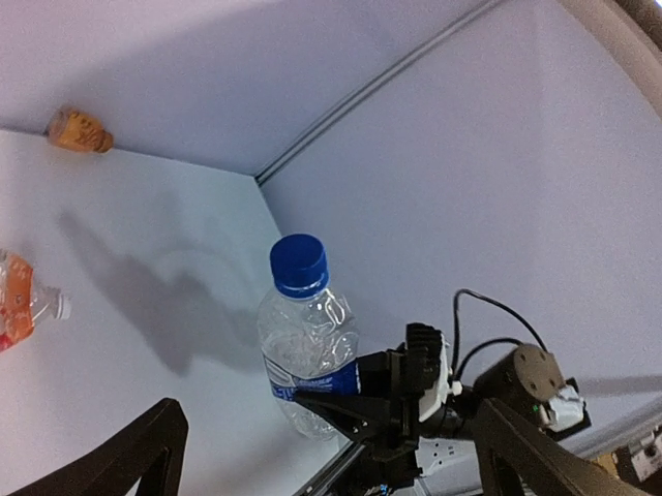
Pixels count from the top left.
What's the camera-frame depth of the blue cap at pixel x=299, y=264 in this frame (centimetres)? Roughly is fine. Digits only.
18
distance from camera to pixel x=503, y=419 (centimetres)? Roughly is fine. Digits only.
8
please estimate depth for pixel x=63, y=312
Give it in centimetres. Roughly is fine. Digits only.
33
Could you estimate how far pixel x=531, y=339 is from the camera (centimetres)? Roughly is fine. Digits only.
65
